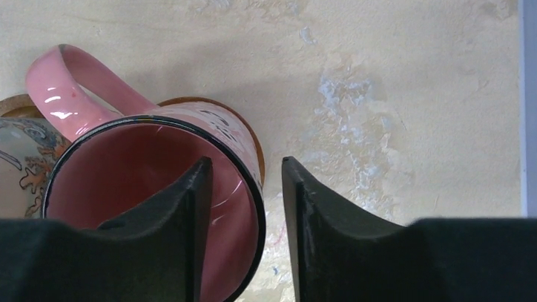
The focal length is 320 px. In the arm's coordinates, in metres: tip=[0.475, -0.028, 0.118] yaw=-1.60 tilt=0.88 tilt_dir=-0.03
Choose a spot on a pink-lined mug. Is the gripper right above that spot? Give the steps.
Pink-lined mug: pixel (146, 183)
Where the gripper would land: (247, 162)
Error right in the picture ≈ -0.050 m
Error up in the picture ≈ -0.012 m
Picture right, in the arm's axes = (cos(yaw), sin(yaw)) = (cos(-1.60), sin(-1.60)) = (-0.029, -1.000)
Picture up, in the arm's axes = (-sin(yaw), cos(yaw)) = (1.000, -0.029)
Move = error right × picture right + error up × picture up = -0.050 × (-0.029, -1.000) + (-0.012) × (1.000, -0.029) = (-0.011, 0.050) m
Goal = tip + move = (0.475, -0.028) + (-0.011, 0.050) = (0.464, 0.022) m
Length of the move = √((-0.011)² + 0.050²) = 0.051 m
Lined up (within 0.02 m)? 0.051 ≥ 0.02, so no
